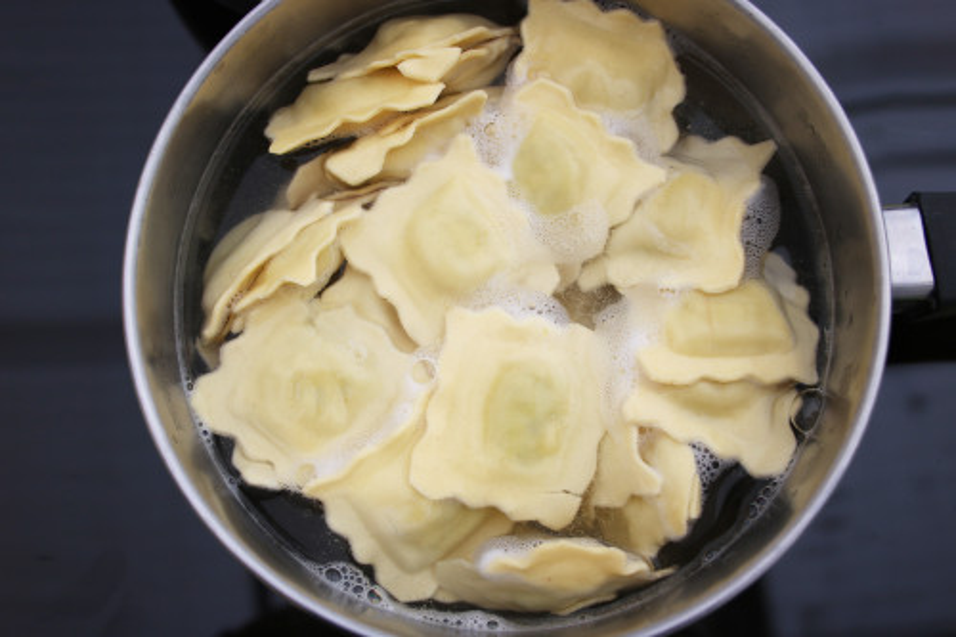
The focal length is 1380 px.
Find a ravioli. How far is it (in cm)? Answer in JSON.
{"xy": [306, 389], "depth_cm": 34.8}
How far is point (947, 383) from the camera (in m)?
0.377
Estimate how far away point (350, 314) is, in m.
0.357
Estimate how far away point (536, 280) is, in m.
0.360
